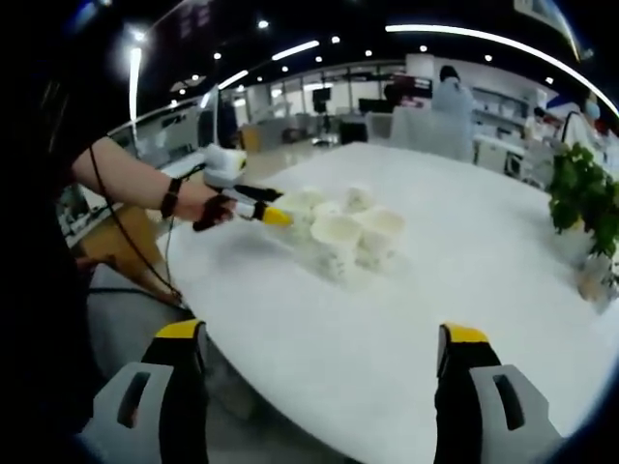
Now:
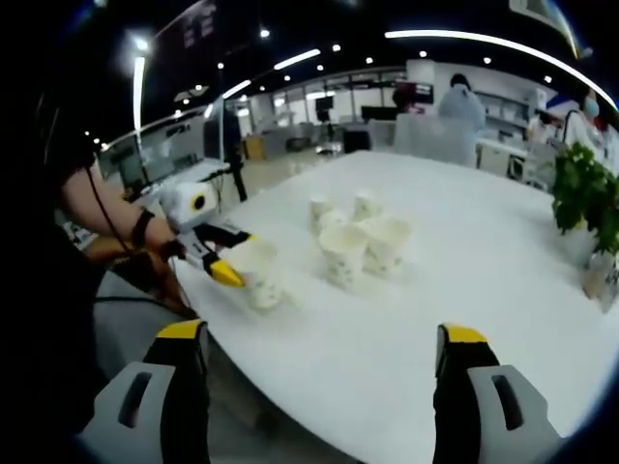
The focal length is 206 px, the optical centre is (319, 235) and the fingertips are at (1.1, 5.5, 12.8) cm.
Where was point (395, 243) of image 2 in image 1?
[388, 236]
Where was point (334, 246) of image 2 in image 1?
[326, 237]
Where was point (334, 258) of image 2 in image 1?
[326, 250]
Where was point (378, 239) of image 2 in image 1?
[371, 231]
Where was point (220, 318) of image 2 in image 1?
[210, 308]
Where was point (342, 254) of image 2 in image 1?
[334, 245]
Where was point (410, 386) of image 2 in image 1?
[403, 383]
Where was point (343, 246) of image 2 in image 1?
[336, 238]
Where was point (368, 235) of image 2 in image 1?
[362, 227]
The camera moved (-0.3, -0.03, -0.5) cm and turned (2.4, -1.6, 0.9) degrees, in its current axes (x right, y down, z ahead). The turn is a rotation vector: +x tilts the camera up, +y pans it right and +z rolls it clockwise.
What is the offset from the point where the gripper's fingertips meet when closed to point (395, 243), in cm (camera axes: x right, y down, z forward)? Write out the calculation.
Match in image 1: (388, 236)
Lens distortion: small
Without the rotation = (388, 236) rotated by (-2.4, 1.6, -0.9) degrees = (395, 244)
Parallax in y = 244 − 243 = 1 px, too small to triangulate
Depth ≈ 28.6 cm
Right of the camera ≈ 11.0 cm
Down from the camera ≈ 1.1 cm
From the fingertips = (right, down, depth) − fingertips = (11.0, 1.1, 28.6) − (1.1, 5.5, 12.8) = (9.9, -4.4, 15.8) cm
Would closing now pinch that exact spot? no
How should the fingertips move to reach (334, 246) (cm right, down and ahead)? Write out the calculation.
Match in image 1: (326, 237)
Lens distortion: small
Without the rotation = (326, 237) rotated by (-2.4, 1.6, -0.9) degrees = (332, 245)
Parallax in x = 332 − 334 = -2 px, too small to triangulate
Depth ≈ 29.3 cm
Right of the camera = (x − centre x) × depth ÷ focal length = (334 − 319) × 29.3 ÷ 206 = 2.1 cm
Down from the camera = (y − centre y) × depth ÷ focal length = (246 − 235) × 29.3 ÷ 206 = 1.6 cm
From the fingertips = (right, down, depth) − fingertips = (2.1, 1.6, 29.3) − (1.1, 5.5, 12.8) = (1.0, -3.9, 16.5) cm
Would closing now pinch that exact spot? no
